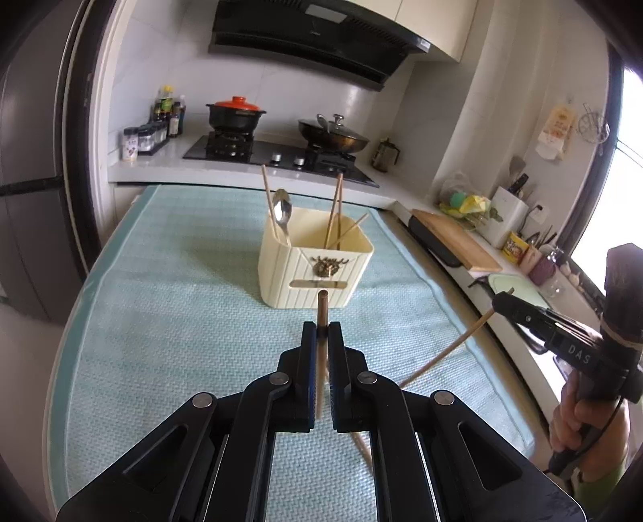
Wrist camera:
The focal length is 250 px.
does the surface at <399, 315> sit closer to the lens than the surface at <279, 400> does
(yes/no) no
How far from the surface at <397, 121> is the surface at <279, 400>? about 139.9 centimeters
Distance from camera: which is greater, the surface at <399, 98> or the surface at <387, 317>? the surface at <399, 98>
